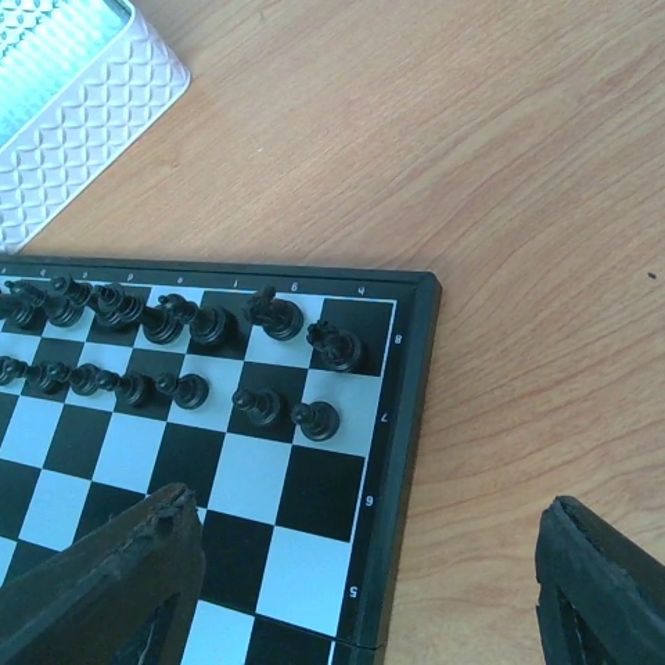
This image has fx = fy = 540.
1. How far should the hand move laterally to line up with the black chessmen near 316,419?
A: right by 0.9 in B: left by 0.9 in
B
2. Robot, how far forward along the tool axis is the black chessmen near 316,419 from your fingertips?
A: 3.8 in B: 8.5 in C: 5.7 in D: 2.5 in
A
3. Quick one: fingertip distance to the board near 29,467?
A: 9.1 in B: 19.7 in
A
